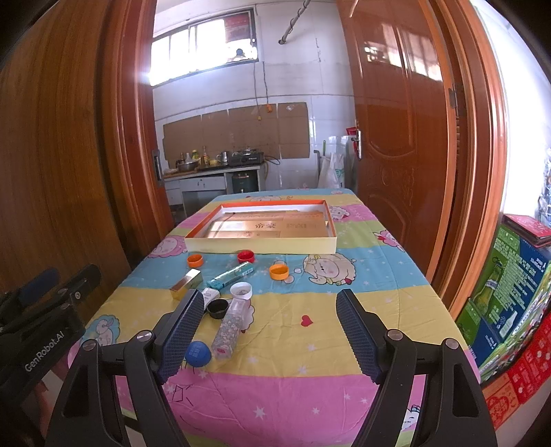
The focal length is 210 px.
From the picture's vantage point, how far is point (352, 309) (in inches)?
3.60

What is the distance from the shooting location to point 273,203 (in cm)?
58.5

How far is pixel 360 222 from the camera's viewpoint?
48.8cm

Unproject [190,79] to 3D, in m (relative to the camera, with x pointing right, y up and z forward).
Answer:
(-0.985, 1.903, 1.935)

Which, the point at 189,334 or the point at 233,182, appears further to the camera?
the point at 233,182

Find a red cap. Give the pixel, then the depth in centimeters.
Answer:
(246, 255), 38.5 centimeters

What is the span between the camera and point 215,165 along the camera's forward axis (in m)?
1.97

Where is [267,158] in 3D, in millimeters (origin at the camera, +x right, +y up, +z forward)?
(-50, 865, 2276)

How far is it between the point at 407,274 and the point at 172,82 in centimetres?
299.3

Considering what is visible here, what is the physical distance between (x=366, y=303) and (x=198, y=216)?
0.54 m

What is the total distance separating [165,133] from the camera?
2.24 metres

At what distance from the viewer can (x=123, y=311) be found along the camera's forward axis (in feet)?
0.83

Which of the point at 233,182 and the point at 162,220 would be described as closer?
the point at 162,220

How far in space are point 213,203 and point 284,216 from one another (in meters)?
0.34

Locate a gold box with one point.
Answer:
(185, 284)

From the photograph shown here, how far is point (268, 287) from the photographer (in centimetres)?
30.5

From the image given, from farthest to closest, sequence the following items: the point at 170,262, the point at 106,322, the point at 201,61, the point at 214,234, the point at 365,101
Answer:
the point at 201,61
the point at 365,101
the point at 214,234
the point at 170,262
the point at 106,322

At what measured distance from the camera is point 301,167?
7.488 feet

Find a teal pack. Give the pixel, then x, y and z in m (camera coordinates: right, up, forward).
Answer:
(231, 274), at (-0.063, -0.061, 0.326)

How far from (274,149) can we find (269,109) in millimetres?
476

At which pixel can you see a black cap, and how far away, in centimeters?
[217,308], 26.8 centimeters

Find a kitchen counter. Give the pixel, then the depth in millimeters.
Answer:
(209, 172), 1881 millimeters

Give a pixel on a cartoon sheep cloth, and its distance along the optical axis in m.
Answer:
[310,378], 0.168 m
